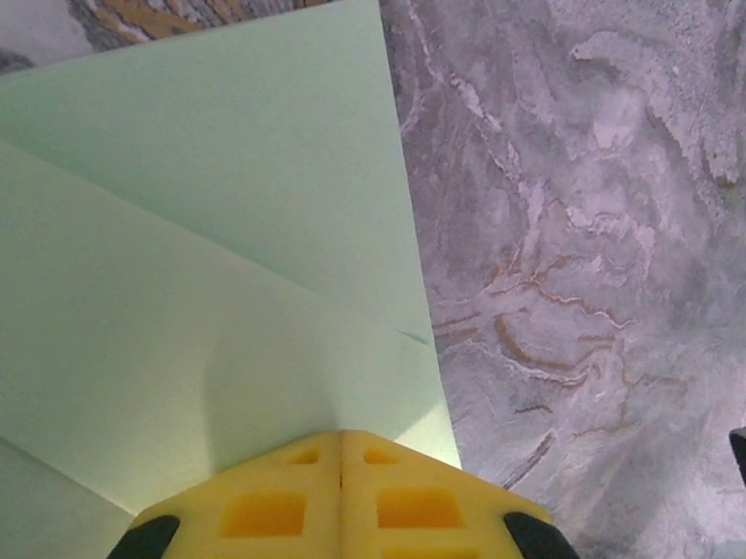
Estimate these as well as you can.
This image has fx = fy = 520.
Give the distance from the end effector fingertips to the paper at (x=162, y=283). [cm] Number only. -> 4.7
